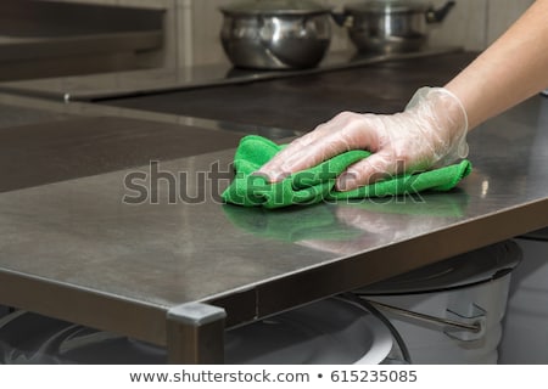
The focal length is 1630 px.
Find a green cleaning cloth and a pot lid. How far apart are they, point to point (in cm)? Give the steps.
Green cleaning cloth: at (322, 179), depth ≈ 152.9 cm
Pot lid: at (453, 271), depth ≈ 168.1 cm
Gap across the image ≈ 16.9 cm
Depth gap = 168.1 − 152.9 = 15.2 cm
Total distance = √(gap across the image² + depth gap²) = √(16.9² + 15.2²) = 22.7 cm
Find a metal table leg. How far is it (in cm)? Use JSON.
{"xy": [195, 333], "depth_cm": 122.3}
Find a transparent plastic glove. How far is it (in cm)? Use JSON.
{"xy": [384, 139], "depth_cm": 159.0}
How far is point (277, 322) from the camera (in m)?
1.51
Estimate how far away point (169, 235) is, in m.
1.42
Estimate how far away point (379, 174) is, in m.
1.57
